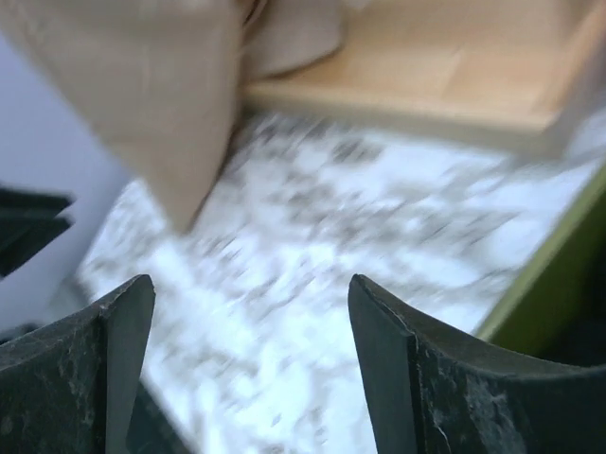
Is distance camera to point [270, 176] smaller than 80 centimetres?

Yes.

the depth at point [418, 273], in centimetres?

37.4 centimetres.

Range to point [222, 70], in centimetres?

48.7 centimetres.

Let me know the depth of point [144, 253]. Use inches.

26.0 inches.

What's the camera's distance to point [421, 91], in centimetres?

44.3 centimetres.

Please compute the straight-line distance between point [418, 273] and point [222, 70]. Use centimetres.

32.6 centimetres.

